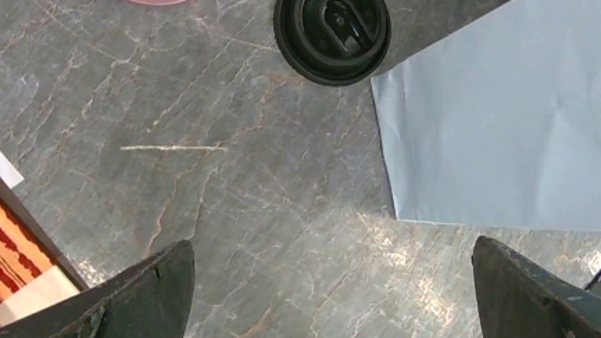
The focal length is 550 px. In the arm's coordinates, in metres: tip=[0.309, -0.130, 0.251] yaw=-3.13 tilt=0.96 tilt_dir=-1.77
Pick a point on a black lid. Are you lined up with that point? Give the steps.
Black lid: at (332, 14)
Going straight down, the gripper lands at: (235, 223)
Error right in the picture ≈ 0.066 m
Error up in the picture ≈ 0.148 m
Picture right, in the arm's axes = (cos(yaw), sin(yaw)) = (cos(-3.13), sin(-3.13)) = (-1.000, -0.012)
Picture up, in the arm's axes = (-sin(yaw), cos(yaw)) = (0.012, -1.000)
Move = error right × picture right + error up × picture up = 0.066 × (-1.000, -0.012) + 0.148 × (0.012, -1.000) = (-0.064, -0.149) m
Target = tip + move = (0.309, -0.130) + (-0.064, -0.149) = (0.245, -0.279) m
Distance to move = √((-0.064)² + (-0.149)²) = 0.162 m
Lined up (within 0.02 m)? 0.162 ≥ 0.02, so no
